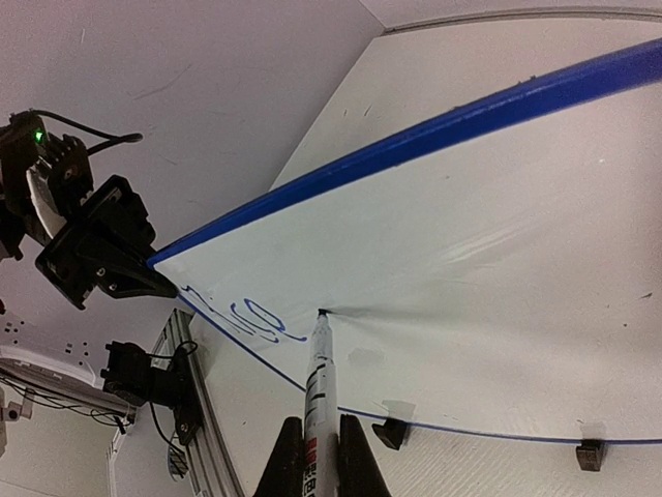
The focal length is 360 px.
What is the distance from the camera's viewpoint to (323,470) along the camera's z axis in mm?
75

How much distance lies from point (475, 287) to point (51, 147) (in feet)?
0.743

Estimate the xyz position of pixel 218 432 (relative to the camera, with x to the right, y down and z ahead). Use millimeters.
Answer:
(-153, 268, 463)

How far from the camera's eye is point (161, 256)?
0.198 m

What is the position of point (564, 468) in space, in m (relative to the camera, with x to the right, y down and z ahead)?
(0.157, 0.142, 0.165)

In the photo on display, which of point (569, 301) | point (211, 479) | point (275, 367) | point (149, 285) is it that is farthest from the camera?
point (211, 479)

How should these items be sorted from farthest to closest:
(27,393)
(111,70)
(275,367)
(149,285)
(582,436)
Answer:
(27,393), (111,70), (275,367), (149,285), (582,436)

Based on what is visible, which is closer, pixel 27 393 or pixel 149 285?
pixel 149 285

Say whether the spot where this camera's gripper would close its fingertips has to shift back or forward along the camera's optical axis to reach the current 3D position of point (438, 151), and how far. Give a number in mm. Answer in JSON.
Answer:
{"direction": "back", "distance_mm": 26}

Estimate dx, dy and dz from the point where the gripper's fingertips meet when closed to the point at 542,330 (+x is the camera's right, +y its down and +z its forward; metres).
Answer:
(0.067, -0.026, 0.002)

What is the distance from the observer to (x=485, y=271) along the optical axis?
88 mm

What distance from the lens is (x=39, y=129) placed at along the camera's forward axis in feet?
0.721

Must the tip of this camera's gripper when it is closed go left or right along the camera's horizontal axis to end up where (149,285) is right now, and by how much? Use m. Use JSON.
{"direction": "left", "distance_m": 0.129}

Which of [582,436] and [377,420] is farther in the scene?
[377,420]

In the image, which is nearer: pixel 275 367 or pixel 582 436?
pixel 582 436

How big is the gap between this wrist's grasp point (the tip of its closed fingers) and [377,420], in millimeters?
225

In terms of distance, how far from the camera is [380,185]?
8.2cm

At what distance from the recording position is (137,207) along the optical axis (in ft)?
0.899

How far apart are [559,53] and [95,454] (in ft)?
4.400

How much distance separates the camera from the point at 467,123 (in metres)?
0.060

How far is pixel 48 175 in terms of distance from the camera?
0.161m

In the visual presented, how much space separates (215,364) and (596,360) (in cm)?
54.9

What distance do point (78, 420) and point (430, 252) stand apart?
106.2cm

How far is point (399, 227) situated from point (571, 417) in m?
0.149

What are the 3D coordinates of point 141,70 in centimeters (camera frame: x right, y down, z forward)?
(-31.2, -30.8, 50.6)

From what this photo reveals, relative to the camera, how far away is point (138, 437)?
2.196 feet

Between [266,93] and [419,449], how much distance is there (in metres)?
0.607
